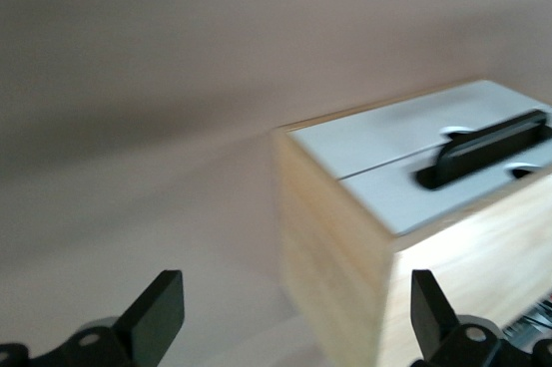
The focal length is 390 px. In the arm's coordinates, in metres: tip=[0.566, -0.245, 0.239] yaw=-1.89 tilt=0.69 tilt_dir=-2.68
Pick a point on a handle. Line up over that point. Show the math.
Handle: at (482, 148)
Where the gripper would land: (171, 78)
Error right in the image ≈ 0.241 m
Error up in the image ≈ -0.073 m
Image right, in the arm's axes = (cos(yaw), sin(yaw)) = (cos(-1.89), sin(-1.89)) = (-0.314, -0.949)
Image up, in the arm's axes = (-sin(yaw), cos(yaw)) = (0.949, -0.314)
Move = error right × image right + error up × image up = 0.241 × (-0.314, -0.949) + (-0.073) × (0.949, -0.314) = (-0.145, -0.206) m
New position = tip + move = (0.566, -0.245) + (-0.145, -0.206) = (0.421, -0.451) m
Length of the move = √((-0.145)² + (-0.206)²) = 0.252 m
Lined up already (within 0.02 m)? 0.252 ≥ 0.02, so no
